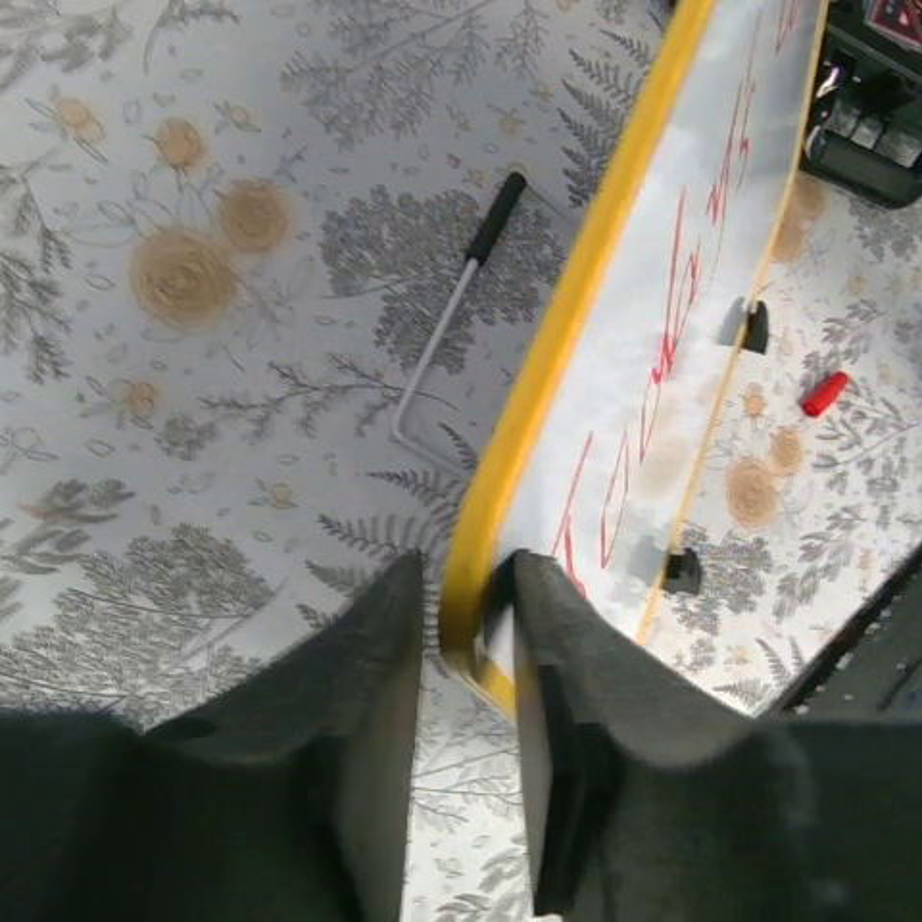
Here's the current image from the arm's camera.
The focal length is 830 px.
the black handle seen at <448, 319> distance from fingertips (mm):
251
